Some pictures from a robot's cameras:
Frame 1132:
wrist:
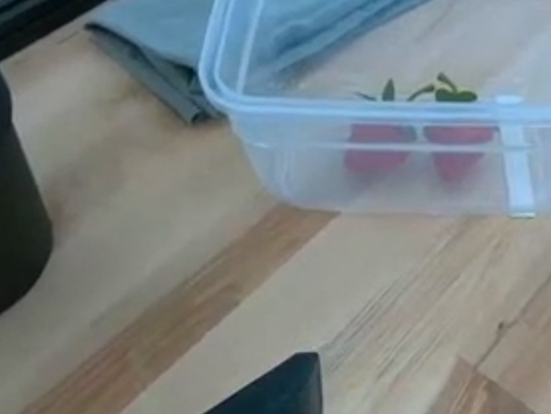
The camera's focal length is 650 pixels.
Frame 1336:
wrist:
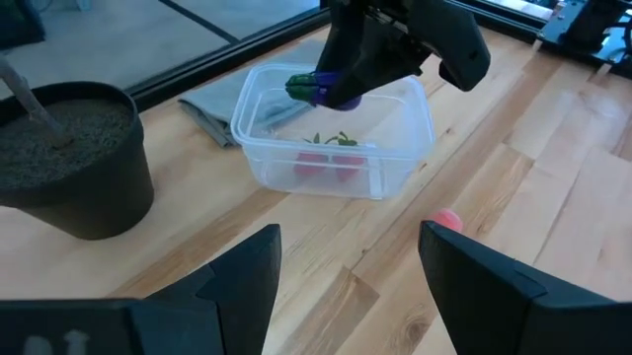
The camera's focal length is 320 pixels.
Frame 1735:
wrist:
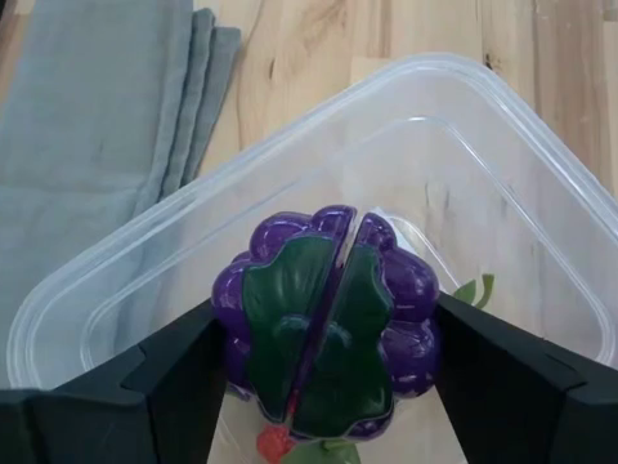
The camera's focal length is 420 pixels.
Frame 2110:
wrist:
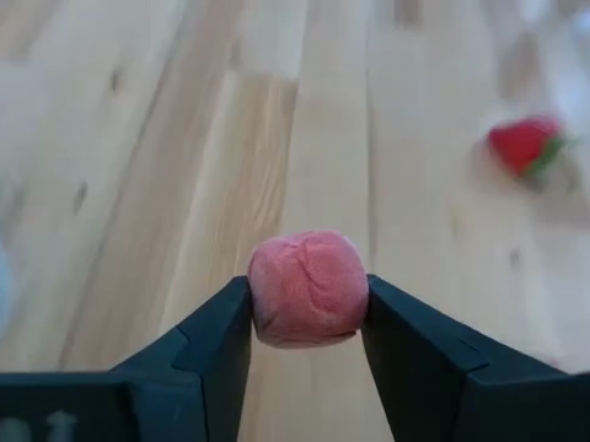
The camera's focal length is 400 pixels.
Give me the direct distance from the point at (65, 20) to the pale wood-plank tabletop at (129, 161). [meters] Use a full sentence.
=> Taking depth into account, the point at (65, 20) and the pale wood-plank tabletop at (129, 161) are 0.12m apart.
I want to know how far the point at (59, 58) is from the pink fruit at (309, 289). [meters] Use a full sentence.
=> From the point at (59, 58) to the pink fruit at (309, 289) it is 0.22m.
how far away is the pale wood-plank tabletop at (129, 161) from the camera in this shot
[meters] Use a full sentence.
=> The pale wood-plank tabletop at (129, 161) has a depth from the camera of 0.19m.
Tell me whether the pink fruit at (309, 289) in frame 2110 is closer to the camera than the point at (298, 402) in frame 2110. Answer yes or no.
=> Yes
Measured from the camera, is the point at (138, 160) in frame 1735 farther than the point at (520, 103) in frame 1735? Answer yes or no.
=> Yes
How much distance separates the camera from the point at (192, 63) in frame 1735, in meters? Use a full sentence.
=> The estimated depth of the point at (192, 63) in frame 1735 from the camera is 0.23m.
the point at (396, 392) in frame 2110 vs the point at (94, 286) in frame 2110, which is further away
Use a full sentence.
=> Between the point at (94, 286) in frame 2110 and the point at (396, 392) in frame 2110, the one that lies farther from the camera is the point at (94, 286) in frame 2110.
